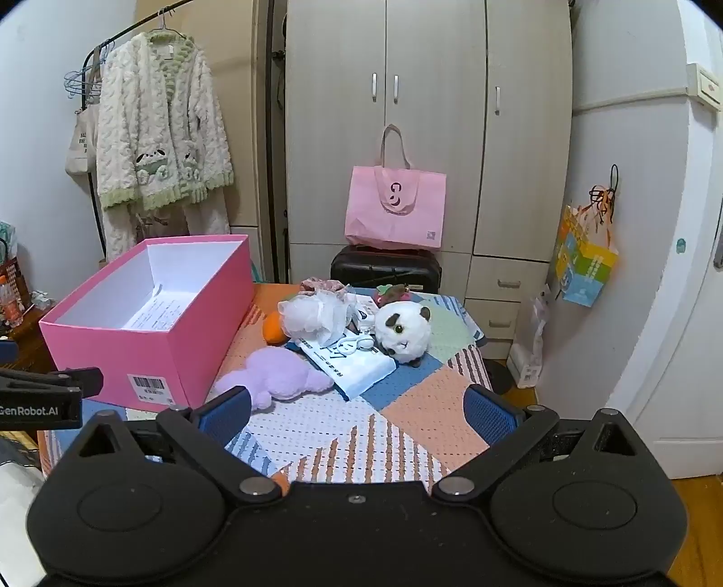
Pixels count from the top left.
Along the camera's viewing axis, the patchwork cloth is 34 centimetres out.
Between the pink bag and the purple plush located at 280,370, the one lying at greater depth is the pink bag.
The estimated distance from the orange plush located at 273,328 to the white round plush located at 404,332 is 17 centimetres.
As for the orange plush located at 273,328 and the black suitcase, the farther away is the black suitcase.
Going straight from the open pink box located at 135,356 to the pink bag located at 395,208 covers 91 centimetres.
